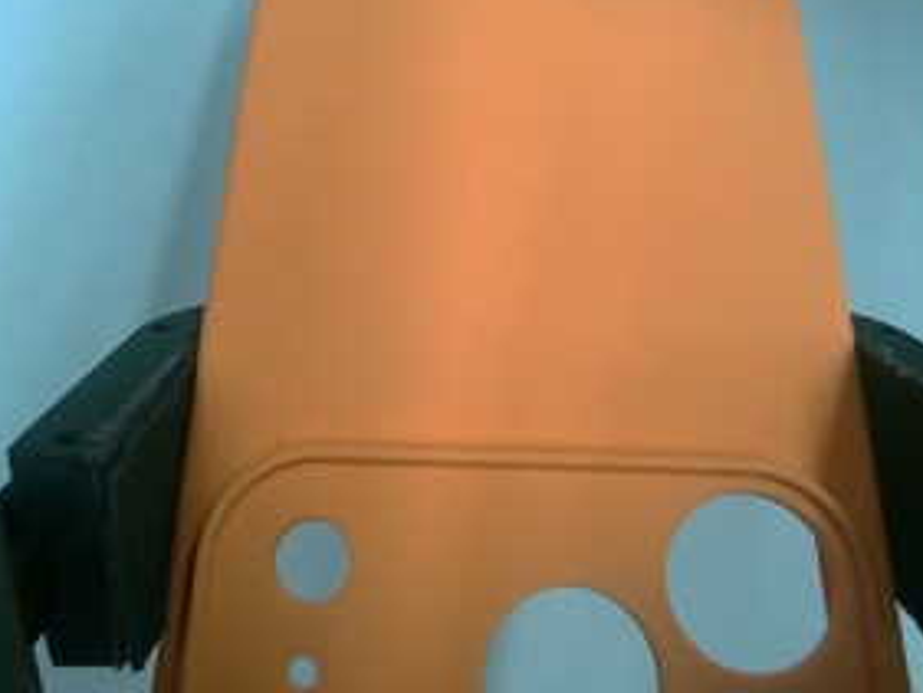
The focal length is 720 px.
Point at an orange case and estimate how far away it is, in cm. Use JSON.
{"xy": [527, 346], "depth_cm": 8.1}
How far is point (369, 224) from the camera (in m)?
0.085
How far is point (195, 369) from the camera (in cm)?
8.1
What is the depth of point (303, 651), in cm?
7.1
